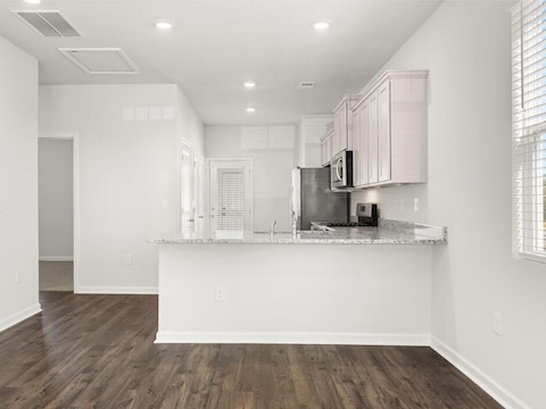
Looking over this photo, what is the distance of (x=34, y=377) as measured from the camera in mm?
2764

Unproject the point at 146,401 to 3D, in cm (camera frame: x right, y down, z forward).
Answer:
(-72, 112, 246)

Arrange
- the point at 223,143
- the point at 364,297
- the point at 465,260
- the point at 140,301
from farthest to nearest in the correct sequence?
the point at 223,143, the point at 140,301, the point at 364,297, the point at 465,260

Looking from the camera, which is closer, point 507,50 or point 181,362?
point 507,50

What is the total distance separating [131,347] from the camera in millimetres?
3392

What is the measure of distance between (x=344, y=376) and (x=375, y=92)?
7.68ft

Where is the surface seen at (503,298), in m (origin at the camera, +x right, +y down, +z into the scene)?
(1.28, 0.53, 2.55)

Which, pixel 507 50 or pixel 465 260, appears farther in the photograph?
pixel 465 260

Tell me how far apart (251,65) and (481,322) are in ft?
10.9

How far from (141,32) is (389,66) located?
8.20ft

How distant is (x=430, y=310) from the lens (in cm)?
354

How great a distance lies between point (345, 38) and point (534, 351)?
288 cm

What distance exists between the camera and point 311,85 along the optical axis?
5580 millimetres

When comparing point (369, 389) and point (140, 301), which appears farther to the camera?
point (140, 301)

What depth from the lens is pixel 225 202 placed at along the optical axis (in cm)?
833

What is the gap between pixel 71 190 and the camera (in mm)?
8827

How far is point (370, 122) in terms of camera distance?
4.08 m

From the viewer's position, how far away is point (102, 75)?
199 inches

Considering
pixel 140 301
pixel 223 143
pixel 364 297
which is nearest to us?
pixel 364 297

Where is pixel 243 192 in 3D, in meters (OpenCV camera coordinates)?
(-0.55, -0.22, 8.26)

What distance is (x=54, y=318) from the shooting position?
4224 millimetres

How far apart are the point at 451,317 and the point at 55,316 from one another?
3.64m

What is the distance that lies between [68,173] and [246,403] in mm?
7682
